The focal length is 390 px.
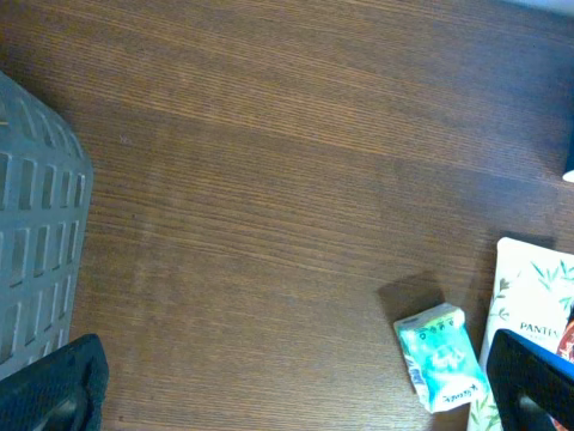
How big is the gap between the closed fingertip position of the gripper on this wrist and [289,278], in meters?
0.227

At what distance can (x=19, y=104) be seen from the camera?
0.195 meters

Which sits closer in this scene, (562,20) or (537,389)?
(537,389)

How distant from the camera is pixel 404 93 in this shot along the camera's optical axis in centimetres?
32.6

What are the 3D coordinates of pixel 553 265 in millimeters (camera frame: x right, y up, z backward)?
(218, -41, -309)

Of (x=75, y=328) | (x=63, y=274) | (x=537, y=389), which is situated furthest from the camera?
(x=75, y=328)

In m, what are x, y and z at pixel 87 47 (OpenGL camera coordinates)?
(-0.157, 0.133, -0.310)

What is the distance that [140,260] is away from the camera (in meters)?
0.314

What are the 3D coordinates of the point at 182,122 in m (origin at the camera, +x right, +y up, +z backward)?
(-0.084, 0.074, -0.315)

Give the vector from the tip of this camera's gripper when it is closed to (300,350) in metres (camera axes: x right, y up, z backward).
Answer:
(0.009, -0.078, -0.227)

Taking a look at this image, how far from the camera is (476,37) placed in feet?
1.078

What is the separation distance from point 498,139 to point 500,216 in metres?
0.067

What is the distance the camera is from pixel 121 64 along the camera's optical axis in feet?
1.023

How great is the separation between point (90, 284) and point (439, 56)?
1.130ft

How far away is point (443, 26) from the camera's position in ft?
1.072

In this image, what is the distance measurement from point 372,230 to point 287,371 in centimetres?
13.7

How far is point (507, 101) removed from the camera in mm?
331

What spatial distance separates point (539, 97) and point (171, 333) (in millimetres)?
374

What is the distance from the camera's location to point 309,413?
32.3 centimetres

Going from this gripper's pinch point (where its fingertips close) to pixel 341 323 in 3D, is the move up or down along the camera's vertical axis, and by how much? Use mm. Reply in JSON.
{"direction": "down", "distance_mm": 57}

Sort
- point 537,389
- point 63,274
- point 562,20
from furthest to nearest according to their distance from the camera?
point 562,20 > point 63,274 > point 537,389

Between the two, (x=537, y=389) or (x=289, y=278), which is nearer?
(x=537, y=389)

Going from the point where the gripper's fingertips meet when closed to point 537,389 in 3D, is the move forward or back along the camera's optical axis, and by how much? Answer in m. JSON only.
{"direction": "back", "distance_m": 0.023}

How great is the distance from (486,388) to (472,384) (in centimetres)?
1.3

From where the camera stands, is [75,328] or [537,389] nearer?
[537,389]

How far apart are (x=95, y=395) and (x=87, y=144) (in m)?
0.263

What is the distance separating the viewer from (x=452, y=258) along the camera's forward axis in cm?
32.9
